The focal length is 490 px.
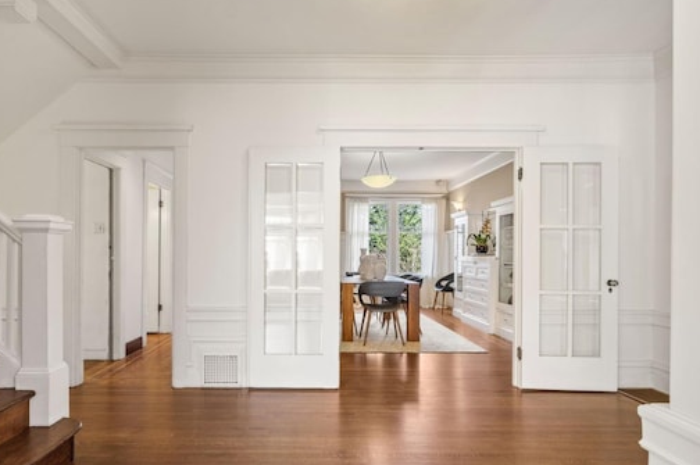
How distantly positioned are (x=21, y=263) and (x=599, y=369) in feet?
13.8

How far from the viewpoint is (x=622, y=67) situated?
4.27 m

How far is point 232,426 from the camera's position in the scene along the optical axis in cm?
305

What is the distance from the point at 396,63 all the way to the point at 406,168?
15.7 ft

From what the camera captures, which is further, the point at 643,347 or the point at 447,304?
the point at 447,304

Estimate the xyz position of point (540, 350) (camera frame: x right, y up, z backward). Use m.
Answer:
(1.57, -0.98, -4.11)

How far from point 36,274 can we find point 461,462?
7.96 ft

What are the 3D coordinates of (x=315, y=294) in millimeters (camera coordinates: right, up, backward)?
(-289, -524, -4030)

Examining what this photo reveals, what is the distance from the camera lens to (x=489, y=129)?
13.8 ft

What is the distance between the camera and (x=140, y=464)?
2.44m

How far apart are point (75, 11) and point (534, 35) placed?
10.8ft

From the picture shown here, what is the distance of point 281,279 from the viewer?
4018 millimetres

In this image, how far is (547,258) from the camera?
4171 millimetres

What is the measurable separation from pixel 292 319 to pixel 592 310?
2471 millimetres

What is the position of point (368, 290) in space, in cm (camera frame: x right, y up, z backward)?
(22, -72, -599)

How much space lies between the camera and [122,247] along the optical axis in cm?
506

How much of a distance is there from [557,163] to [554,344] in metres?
1.50

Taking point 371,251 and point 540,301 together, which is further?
point 371,251

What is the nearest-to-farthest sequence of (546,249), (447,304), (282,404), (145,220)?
(282,404) < (546,249) < (145,220) < (447,304)

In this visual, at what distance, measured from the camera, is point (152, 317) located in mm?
6460

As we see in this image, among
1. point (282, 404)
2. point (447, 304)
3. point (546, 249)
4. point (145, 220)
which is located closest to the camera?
point (282, 404)

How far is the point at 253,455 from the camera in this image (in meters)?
2.60

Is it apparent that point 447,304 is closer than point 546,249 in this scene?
No
